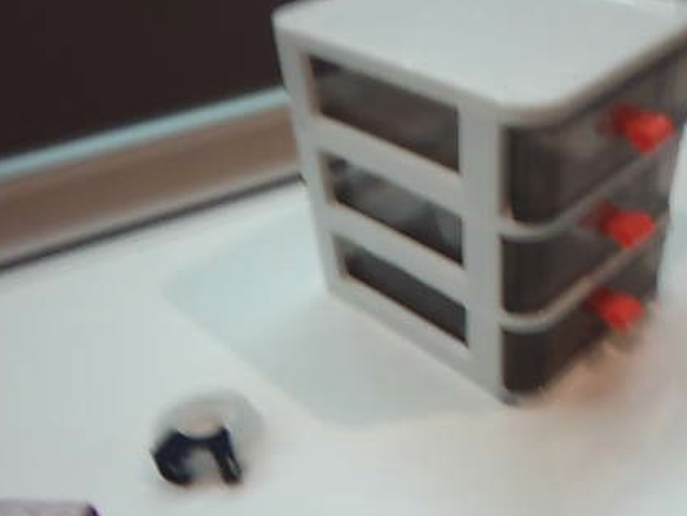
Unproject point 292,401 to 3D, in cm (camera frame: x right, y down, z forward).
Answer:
(-2.7, 7.5, 38.9)

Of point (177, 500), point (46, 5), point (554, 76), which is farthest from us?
point (46, 5)

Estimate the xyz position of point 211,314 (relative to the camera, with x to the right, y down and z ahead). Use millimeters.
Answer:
(-78, 34, 456)

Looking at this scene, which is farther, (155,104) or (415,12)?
(155,104)

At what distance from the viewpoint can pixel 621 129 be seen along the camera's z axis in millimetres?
315

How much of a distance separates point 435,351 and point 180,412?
135mm

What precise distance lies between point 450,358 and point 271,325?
111 mm

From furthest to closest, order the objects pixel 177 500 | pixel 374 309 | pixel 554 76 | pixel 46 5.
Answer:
pixel 46 5 > pixel 374 309 > pixel 177 500 > pixel 554 76

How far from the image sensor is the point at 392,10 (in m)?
0.374

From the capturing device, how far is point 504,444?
0.346m

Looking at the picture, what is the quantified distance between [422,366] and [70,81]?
0.373 meters

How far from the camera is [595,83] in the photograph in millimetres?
290

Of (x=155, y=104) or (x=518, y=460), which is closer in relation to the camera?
(x=518, y=460)

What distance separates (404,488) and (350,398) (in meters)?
0.065

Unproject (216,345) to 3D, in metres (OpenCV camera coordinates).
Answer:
(-0.072, 0.050, 0.433)

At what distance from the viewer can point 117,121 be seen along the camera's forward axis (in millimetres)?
633

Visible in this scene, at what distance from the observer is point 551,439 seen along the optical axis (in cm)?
34.4

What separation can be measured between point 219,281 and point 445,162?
0.205 metres

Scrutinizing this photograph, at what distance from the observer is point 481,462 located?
1.113ft

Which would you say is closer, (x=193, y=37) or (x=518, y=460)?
(x=518, y=460)

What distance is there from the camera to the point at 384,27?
35.6cm

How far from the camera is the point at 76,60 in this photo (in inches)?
23.42

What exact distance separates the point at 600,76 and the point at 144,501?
272mm
